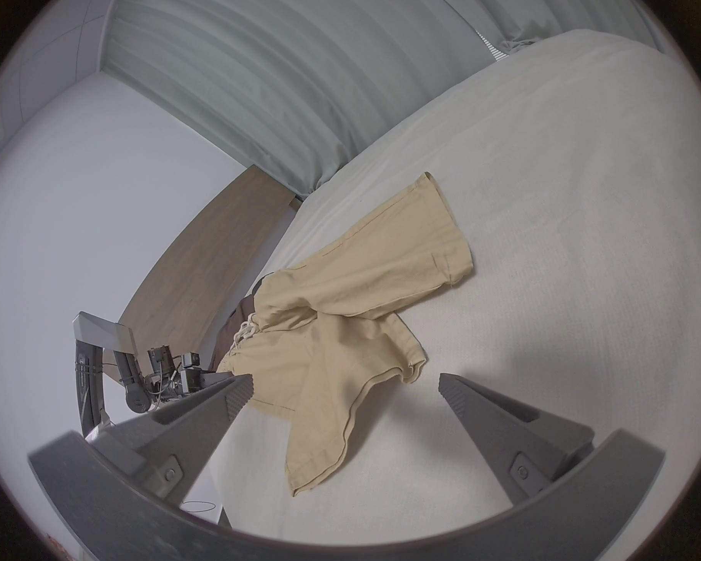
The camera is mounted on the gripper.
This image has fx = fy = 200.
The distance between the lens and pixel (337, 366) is 0.16 meters.
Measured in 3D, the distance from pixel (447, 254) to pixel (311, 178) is 1.32 meters.
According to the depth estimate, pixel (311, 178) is 1.24 meters from the camera.
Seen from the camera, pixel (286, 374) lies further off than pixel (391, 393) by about 0.12 meters.
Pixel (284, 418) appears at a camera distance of 0.24 meters.
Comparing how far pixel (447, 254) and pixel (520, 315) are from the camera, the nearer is pixel (520, 315).
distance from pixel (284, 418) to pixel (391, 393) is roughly 0.18 meters
